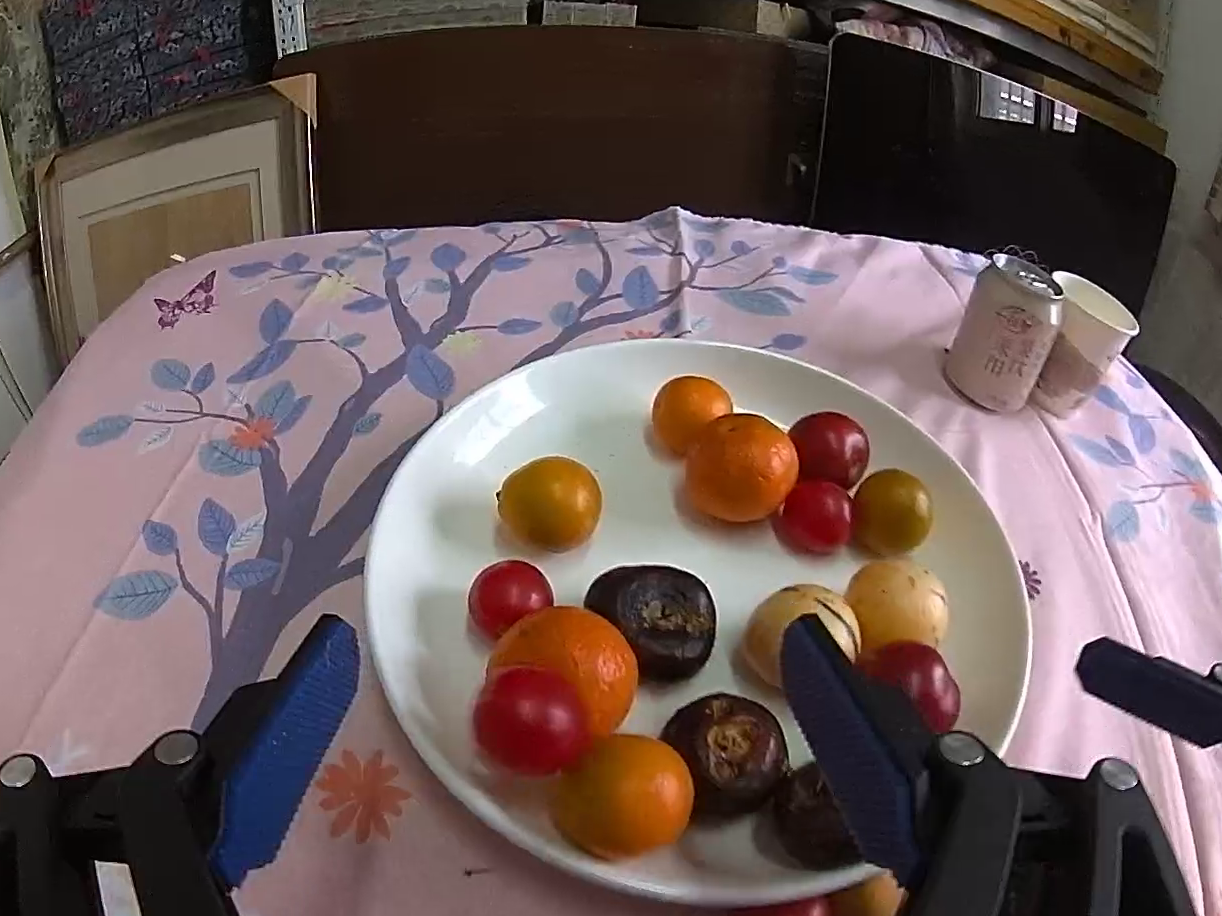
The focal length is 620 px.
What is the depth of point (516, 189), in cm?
96.8
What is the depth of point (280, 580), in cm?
23.5
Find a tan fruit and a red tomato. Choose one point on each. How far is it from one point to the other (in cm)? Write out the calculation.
Tan fruit: at (790, 596), depth: about 18.9 cm
Red tomato: at (507, 591), depth: about 20.1 cm
Difference in the image plane: about 9.3 cm
Depth difference = 20.1 - 18.9 = 1.2 cm
Total distance = sqrt(difference in the image plane^2 + depth difference^2) = sqrt(9.3^2 + 1.2^2) = 9.4 cm
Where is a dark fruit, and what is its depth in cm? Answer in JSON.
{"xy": [729, 740], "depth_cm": 16.4}
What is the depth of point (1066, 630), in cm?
21.3
